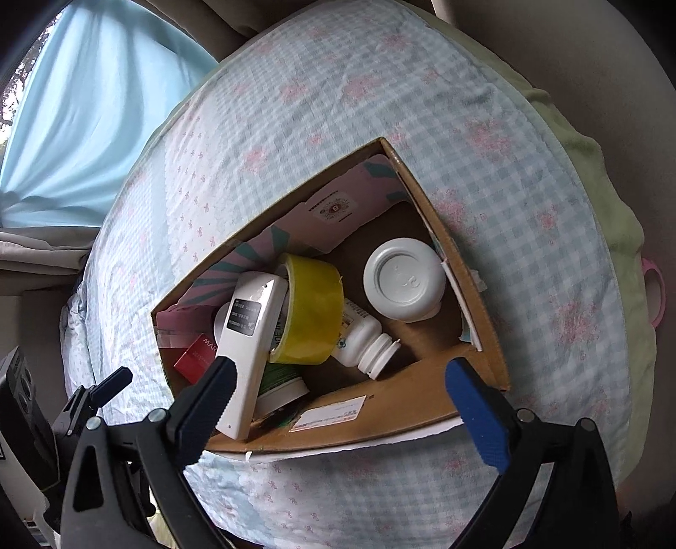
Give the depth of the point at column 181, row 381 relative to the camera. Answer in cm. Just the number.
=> 25.7
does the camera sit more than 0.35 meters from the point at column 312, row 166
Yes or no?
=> No
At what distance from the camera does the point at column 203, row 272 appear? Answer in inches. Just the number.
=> 8.7
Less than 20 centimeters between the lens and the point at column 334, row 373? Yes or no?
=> No
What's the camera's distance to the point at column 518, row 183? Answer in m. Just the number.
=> 0.185
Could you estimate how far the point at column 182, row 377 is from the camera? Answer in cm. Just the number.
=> 26.0
